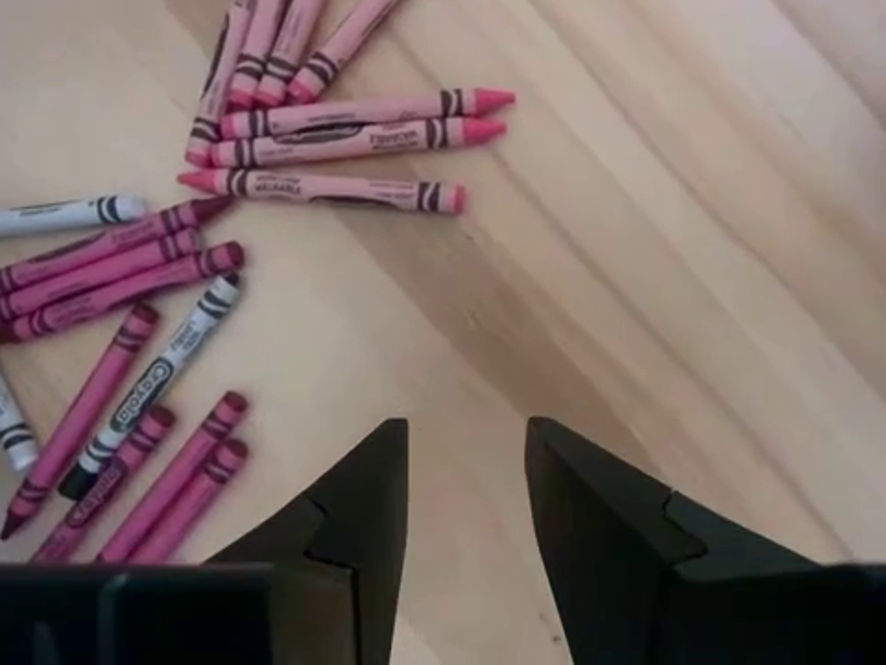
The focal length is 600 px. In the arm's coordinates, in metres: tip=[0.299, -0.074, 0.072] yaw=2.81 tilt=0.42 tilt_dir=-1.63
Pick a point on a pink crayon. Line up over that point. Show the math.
Pink crayon: pixel (226, 416)
Where the gripper would land: (484, 407)
Gap right in the image ≈ -0.081 m
Gap up in the image ≈ -0.002 m
Image right, in the arm's axes = (cos(yaw), sin(yaw)) = (cos(2.81), sin(2.81)) = (-0.946, 0.326)
Image up, in the arm's axes = (-sin(yaw), cos(yaw)) = (-0.326, -0.946)
Move = gap right × image right + gap up × image up = -0.081 × (-0.946, 0.326) + (-0.002) × (-0.326, -0.946) = (0.077, -0.025) m
Target = tip + move = (0.299, -0.074) + (0.077, -0.025) = (0.376, -0.099) m
Length of the move = √(0.077² + (-0.025)²) = 0.081 m
Lined up before the move (within 0.02 m)? 0.081 ≥ 0.02, so no
